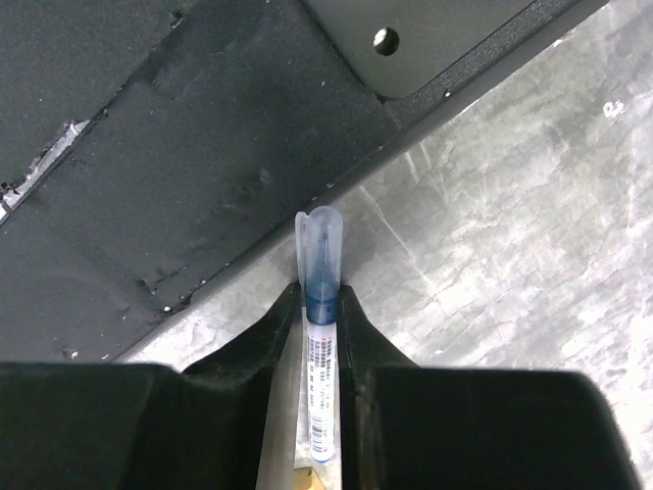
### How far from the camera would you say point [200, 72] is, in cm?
11 cm.

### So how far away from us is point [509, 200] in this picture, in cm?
13 cm.

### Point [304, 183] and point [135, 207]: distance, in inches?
2 in.

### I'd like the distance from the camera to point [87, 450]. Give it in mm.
30 mm.

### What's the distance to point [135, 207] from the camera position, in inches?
5 in.

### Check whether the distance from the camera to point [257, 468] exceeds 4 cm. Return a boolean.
True

